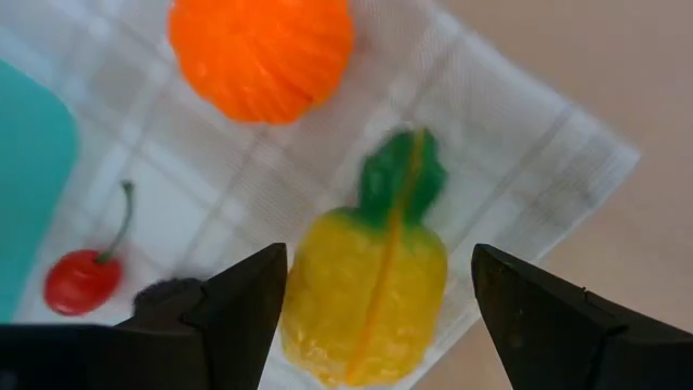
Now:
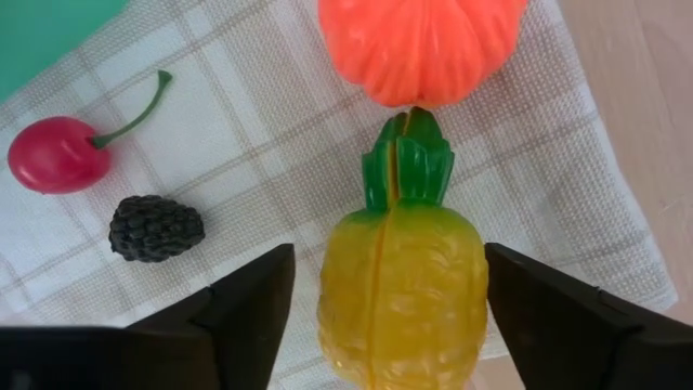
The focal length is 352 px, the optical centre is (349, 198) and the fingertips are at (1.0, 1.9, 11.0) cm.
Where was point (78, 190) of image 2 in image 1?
[103, 303]
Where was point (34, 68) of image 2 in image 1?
[40, 226]
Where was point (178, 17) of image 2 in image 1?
[117, 137]
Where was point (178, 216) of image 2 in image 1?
[179, 289]
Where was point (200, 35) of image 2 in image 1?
[135, 140]
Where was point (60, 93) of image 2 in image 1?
[66, 235]
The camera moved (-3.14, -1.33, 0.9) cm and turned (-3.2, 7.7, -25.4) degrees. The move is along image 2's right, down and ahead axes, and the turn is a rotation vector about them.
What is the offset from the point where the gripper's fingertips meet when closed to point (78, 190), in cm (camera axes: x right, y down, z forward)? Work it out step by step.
In image 1: (103, 303)
Lens distortion: small
Corrected for the turn = (103, 303) rotated by (3.2, -7.7, 25.4) degrees = (7, 155)
Shift in x = 7 - 78 = -71 px
Pixels from centre = 7 - 349 = -342 px
Depth = (focal length * move right - pixels from centre * move ahead) / shift = (352 * (-3.14) - (-342) * 0.9) / (-71) = (-1105.28 - (-307.8)) / (-71) = -797.48 / (-71) = 11.2 cm
Right of the camera = (x - centre x) * depth / focal length = (78 - 349) * 11.2 / 352 = -8.6 cm
Down from the camera = (y - centre y) * depth / focal length = (190 - 198) * 11.2 / 352 = -0.3 cm
Offset = (right, down, depth) - fingertips = (-8.6, -0.3, 11.2) - (1.0, 1.9, 11.0) = (-9.6, -2.2, 0.2) cm
Between the fingers? no
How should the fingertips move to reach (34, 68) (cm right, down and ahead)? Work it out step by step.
In image 1: (40, 226)
Lens distortion: small
Corrected for the turn = (40, 226) rotated by (3.2, -7.7, 25.4) degrees = (-31, 42)
Shift in x = -31 - 34 = -65 px
Pixels from centre = -31 - 349 = -380 px
Depth = (focal length * move right - pixels from centre * move ahead) / shift = (352 * (-3.14) - (-380) * 0.9) / (-65) = (-1105.28 - (-342)) / (-65) = -763.28 / (-65) = 11.7 cm
Right of the camera = (x - centre x) * depth / focal length = (34 - 349) * 11.7 / 352 = -10.5 cm
Down from the camera = (y - centre y) * depth / focal length = (68 - 198) * 11.7 / 352 = -4.3 cm
Offset = (right, down, depth) - fingertips = (-10.5, -4.3, 11.7) - (1.0, 1.9, 11.0) = (-11.5, -6.2, 0.7) cm
Between the fingers? no
